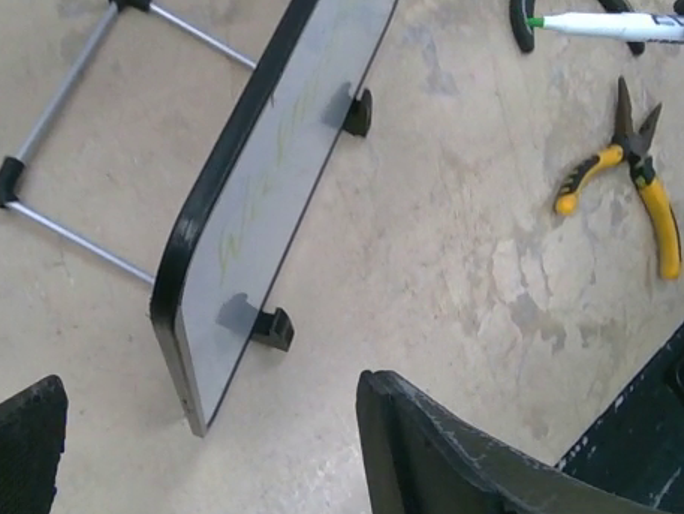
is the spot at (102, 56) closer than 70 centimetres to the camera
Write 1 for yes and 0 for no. 1
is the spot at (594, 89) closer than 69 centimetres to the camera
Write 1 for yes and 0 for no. 1
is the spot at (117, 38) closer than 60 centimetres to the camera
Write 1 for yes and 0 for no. 1
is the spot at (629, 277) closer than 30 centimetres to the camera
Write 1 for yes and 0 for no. 0
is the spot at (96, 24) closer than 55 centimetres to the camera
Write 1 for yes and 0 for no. 1
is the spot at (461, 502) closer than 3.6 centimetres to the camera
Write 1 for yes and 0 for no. 0
